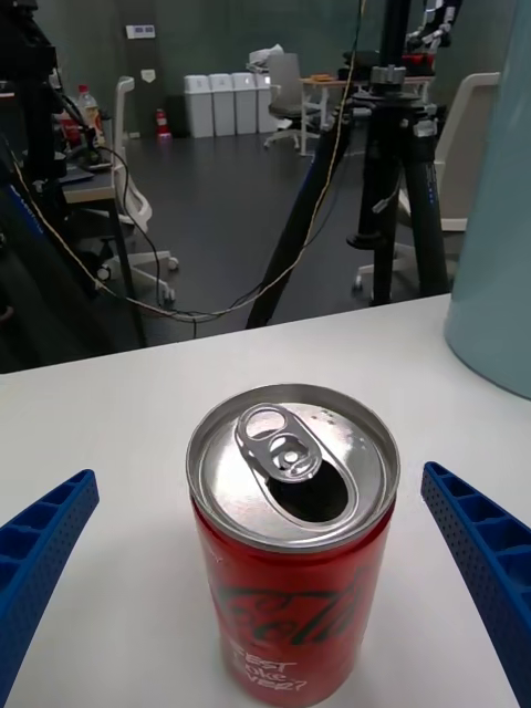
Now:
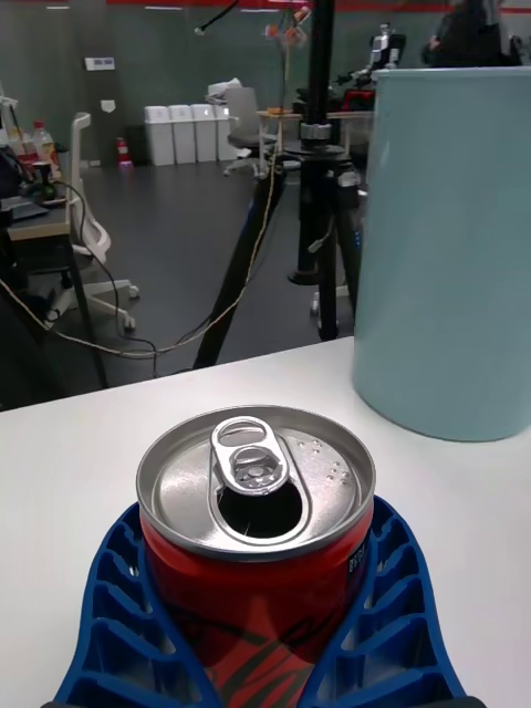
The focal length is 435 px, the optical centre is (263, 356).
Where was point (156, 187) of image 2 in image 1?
[195, 159]
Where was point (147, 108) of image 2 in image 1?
[187, 78]
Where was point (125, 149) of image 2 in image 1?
[164, 121]
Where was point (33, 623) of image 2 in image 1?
[113, 590]
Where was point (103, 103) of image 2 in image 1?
[143, 73]
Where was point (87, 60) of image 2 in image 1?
[128, 28]
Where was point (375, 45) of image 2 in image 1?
[429, 4]
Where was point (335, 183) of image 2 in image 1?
[410, 132]
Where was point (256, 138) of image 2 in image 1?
[298, 108]
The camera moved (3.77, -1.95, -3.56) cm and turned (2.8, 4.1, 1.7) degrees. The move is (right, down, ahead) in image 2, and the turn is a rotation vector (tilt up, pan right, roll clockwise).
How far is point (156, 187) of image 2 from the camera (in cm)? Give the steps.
In image 1: (195, 159)
Lens distortion: small
Corrected for the turn = (195, 159) rotated by (-2.8, -4.1, -1.7) degrees = (159, 184)
Parallax in x = 159 - 156 = 3 px, too small to triangulate
Depth ≈ 474.0 cm
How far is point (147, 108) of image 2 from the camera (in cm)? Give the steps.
In image 1: (187, 78)
Lens distortion: small
Corrected for the turn = (187, 78) rotated by (-2.8, -4.1, -1.7) degrees = (149, 106)
Parallax in x = 149 - 147 = 2 px, too small to triangulate
Depth ≈ 539.3 cm
